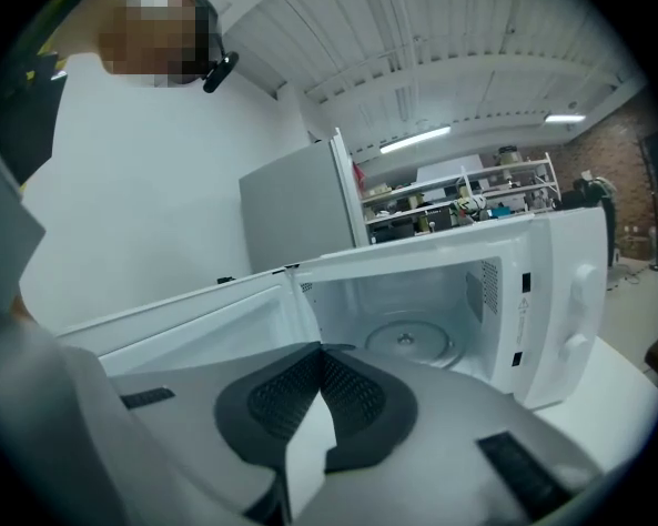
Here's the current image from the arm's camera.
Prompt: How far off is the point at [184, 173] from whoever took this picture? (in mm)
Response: 574

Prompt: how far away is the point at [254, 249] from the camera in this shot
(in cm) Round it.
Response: 76

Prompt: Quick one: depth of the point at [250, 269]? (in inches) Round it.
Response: 33

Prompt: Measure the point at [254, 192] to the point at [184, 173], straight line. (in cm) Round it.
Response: 36

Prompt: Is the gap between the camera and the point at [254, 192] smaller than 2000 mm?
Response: yes

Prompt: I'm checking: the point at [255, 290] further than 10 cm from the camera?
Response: yes

